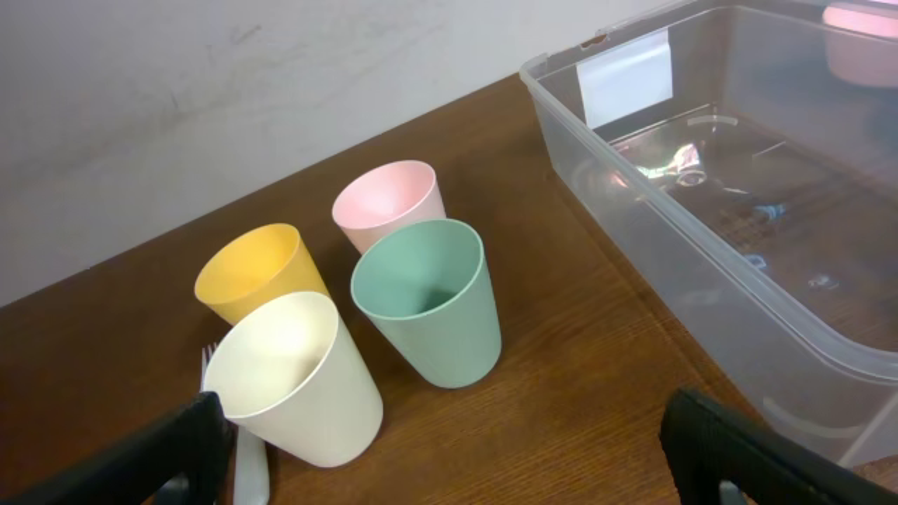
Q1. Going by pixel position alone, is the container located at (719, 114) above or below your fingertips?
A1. In the camera image, the container located at (719, 114) is above the fingertips.

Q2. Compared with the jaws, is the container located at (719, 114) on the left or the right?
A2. Right, that's it.

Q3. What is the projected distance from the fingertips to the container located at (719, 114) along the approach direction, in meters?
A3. Still 0.345 meters.

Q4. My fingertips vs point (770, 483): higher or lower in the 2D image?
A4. The fingertips are higher in the 2D image.

